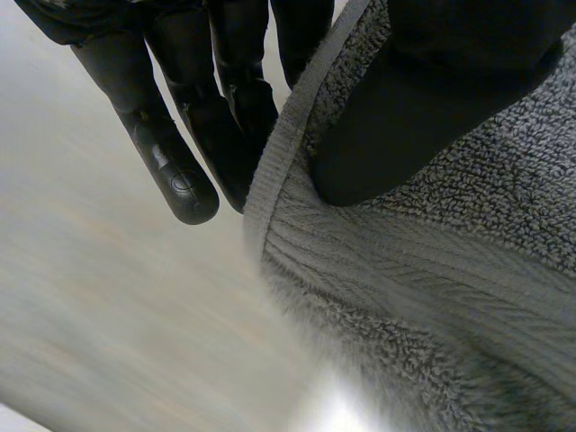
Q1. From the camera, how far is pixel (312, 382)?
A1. 22.5 in

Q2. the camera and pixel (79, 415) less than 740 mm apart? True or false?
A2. True

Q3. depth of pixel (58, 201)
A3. 20.0 in

